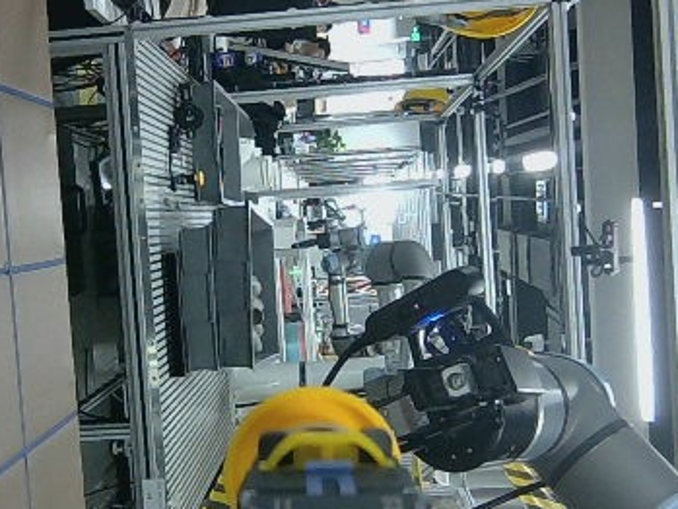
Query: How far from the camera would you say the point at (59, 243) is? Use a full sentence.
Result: Looking through the camera, the point at (59, 243) is about 4.4 feet away.
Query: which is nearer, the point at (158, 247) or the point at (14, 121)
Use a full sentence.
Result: Checking the point at (158, 247) against the point at (14, 121), the one with less depth is the point at (14, 121).
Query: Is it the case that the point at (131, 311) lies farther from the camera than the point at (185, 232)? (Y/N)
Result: N
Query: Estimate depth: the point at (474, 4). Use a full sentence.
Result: Seen from the camera, the point at (474, 4) lies at a depth of 6.3 feet.
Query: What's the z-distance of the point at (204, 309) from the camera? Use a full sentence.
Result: The camera sees the point at (204, 309) at a depth of 7.4 feet.
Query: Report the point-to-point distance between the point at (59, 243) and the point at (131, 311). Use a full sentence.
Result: The point at (59, 243) and the point at (131, 311) are 2.1 feet apart.
